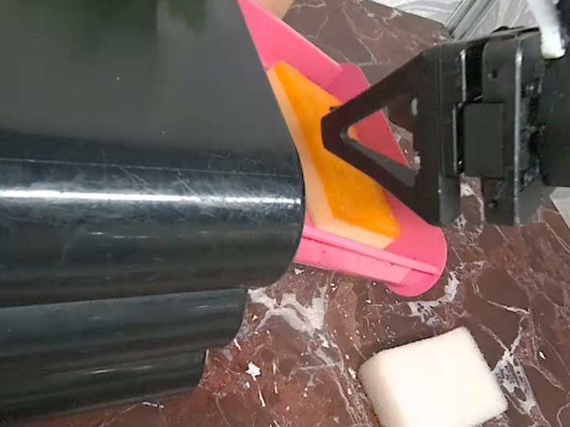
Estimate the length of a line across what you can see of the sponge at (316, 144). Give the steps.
Actual size ≈ 12.5 cm
Edges: (275, 65), (367, 244)
Apparent size = √((367 − 275)² + (244 − 65)²) = 201 px
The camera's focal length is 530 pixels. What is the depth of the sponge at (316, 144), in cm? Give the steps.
Depth = focal length × actual size ÷ apparent size = 530 × 12.5 ÷ 201 = 33.0 cm
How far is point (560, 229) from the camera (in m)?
0.687
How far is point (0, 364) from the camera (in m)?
0.201
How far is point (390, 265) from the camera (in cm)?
32.4
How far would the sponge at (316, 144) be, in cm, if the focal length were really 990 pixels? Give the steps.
Depth = focal length × actual size ÷ apparent size = 990 × 12.5 ÷ 201 = 61.6 cm
